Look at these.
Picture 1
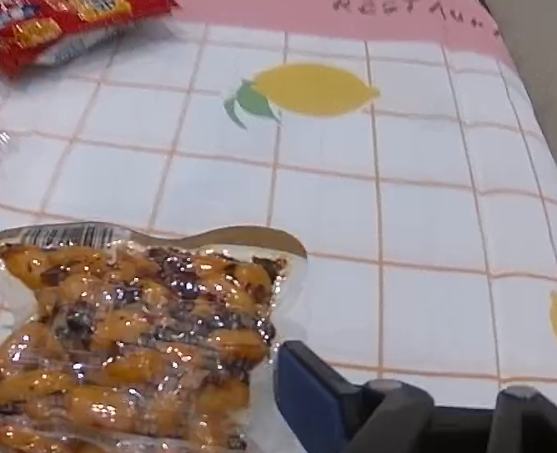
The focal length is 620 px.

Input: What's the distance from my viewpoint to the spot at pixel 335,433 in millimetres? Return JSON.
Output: {"value_mm": 104}
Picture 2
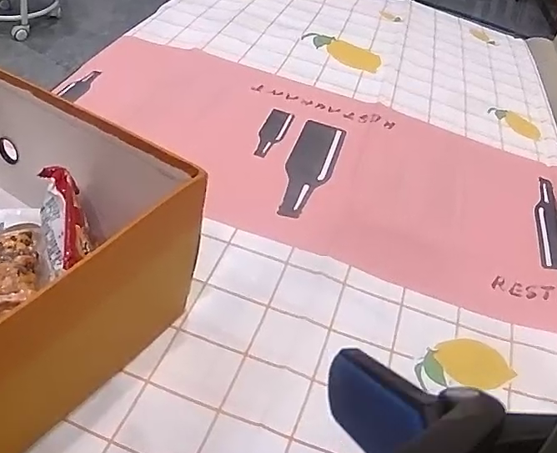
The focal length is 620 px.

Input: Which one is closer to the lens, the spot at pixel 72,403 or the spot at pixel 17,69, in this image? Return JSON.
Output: {"value": "spot at pixel 72,403"}
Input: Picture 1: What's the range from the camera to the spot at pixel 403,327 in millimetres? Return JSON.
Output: {"value_mm": 235}
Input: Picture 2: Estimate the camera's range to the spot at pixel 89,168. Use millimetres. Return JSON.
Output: {"value_mm": 356}
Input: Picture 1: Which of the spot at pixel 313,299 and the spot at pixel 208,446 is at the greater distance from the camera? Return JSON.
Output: {"value": "spot at pixel 313,299"}
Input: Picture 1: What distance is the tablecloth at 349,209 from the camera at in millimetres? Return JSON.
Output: {"value_mm": 272}
